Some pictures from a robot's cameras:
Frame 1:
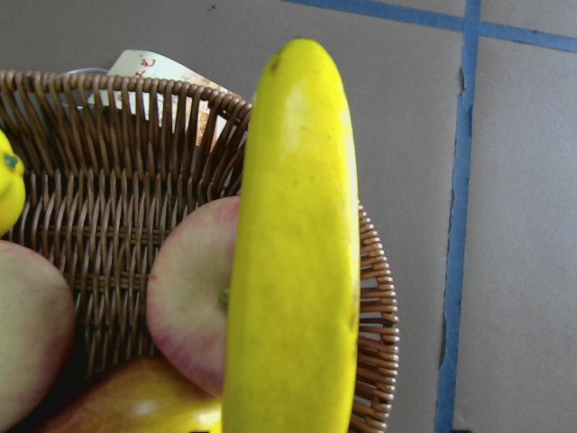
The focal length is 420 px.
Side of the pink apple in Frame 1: left.
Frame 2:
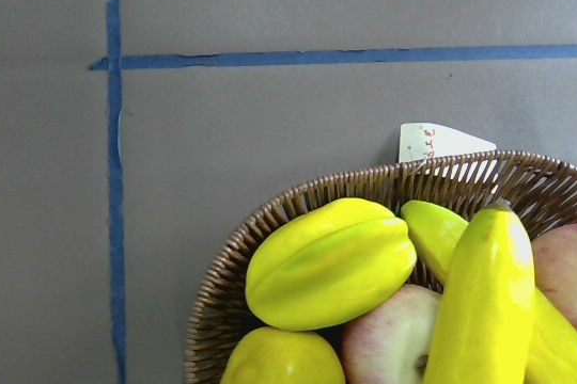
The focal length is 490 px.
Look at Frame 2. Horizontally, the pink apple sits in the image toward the right.
